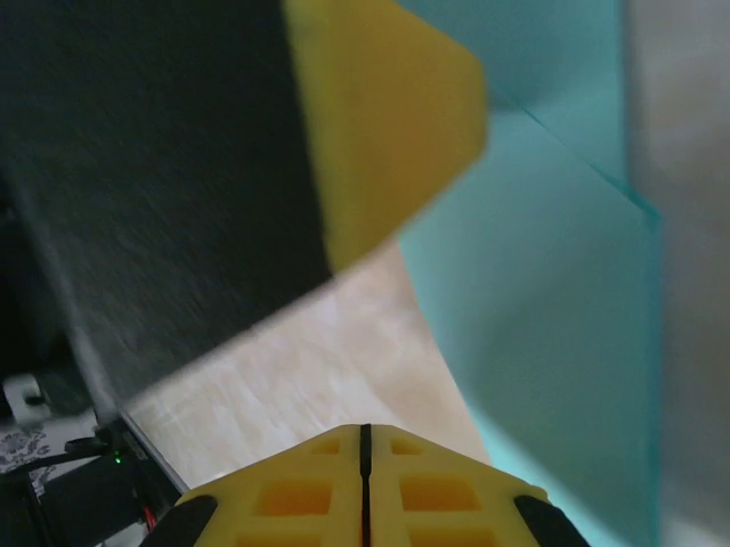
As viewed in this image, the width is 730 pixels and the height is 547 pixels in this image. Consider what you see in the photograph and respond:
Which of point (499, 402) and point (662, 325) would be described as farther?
point (499, 402)

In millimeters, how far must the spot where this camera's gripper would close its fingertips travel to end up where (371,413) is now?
48

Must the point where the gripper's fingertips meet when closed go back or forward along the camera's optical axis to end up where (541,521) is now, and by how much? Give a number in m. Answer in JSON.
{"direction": "back", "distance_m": 0.037}

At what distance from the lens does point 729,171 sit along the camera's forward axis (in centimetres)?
6.5

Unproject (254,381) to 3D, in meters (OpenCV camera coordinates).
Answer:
(-0.047, 0.044, 0.192)

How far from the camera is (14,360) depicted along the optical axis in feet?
0.212

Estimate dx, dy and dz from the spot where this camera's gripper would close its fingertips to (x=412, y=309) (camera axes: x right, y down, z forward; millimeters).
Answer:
(12, -27, 24)

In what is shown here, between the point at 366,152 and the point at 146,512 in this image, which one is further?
the point at 146,512

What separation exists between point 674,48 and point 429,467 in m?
0.074

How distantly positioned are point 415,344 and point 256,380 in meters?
0.097

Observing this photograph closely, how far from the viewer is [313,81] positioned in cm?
4.6

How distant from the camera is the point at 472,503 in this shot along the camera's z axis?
0.209ft

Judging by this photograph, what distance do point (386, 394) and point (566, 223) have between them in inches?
2.91

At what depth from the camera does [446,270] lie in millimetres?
106

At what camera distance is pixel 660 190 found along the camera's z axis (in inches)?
2.83

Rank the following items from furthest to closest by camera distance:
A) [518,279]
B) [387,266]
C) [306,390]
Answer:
[306,390]
[387,266]
[518,279]

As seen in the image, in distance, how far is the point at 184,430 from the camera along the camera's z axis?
0.282 metres

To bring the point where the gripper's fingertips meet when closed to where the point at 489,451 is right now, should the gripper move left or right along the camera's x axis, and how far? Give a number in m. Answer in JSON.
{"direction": "right", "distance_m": 0.030}

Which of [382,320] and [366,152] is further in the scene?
[382,320]

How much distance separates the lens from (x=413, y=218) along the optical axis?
0.060m

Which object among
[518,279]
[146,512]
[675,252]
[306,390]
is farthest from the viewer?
[146,512]

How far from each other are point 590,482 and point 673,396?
28 millimetres

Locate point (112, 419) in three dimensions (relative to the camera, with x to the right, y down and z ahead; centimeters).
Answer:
(-22.7, 12.7, 39.8)

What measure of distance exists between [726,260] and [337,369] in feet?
0.353

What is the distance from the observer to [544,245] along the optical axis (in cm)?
8.8

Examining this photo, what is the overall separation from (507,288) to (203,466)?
0.810 feet

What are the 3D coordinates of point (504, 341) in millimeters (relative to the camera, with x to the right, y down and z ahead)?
(31, 14, 99)
